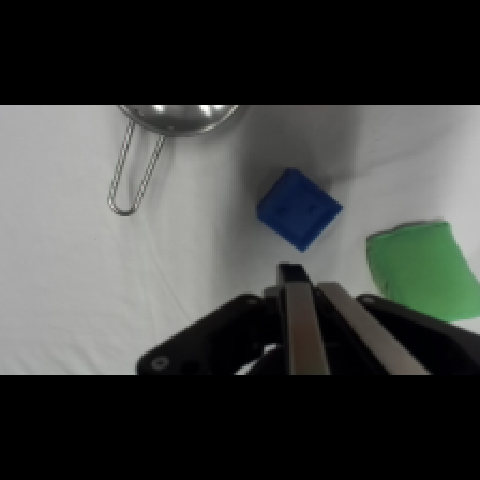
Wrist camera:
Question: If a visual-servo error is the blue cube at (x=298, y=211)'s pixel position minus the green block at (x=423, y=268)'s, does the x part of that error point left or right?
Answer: Left.

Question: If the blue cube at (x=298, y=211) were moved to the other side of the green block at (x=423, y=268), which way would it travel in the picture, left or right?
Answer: Right.

